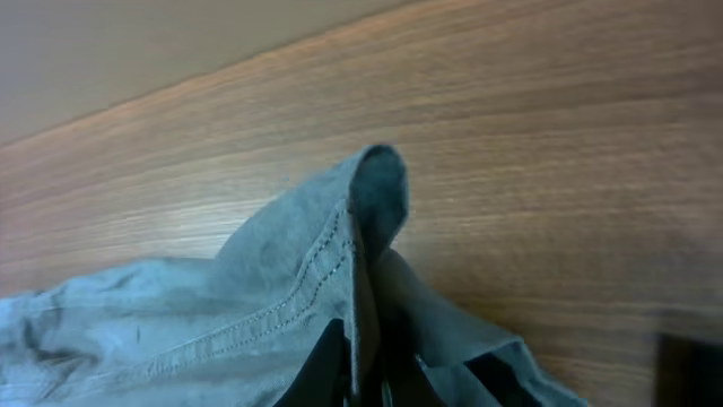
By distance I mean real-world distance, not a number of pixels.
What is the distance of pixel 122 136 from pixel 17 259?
18.6 cm

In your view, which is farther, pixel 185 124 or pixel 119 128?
pixel 119 128

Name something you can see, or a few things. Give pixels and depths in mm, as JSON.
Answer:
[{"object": "grey shorts", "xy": [226, 305], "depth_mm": 258}]

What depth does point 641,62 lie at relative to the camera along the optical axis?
18.7cm

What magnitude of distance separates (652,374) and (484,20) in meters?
0.211

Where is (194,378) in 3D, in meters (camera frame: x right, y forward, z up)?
(-0.112, 0.250, -0.121)

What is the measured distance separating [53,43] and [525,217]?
15.89 inches

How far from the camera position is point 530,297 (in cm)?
17.7

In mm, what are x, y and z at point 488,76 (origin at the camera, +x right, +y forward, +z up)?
(79, 222, 77)

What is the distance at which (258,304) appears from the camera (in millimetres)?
245

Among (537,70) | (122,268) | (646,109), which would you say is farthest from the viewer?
(122,268)

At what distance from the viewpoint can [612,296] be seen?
16.3 centimetres

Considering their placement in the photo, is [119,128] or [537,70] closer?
[537,70]

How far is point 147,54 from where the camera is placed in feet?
1.077

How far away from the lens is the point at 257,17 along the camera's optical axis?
28.3cm

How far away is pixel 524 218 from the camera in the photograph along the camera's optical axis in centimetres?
18.9

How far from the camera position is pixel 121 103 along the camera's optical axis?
1.333 ft

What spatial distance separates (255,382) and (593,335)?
189 millimetres
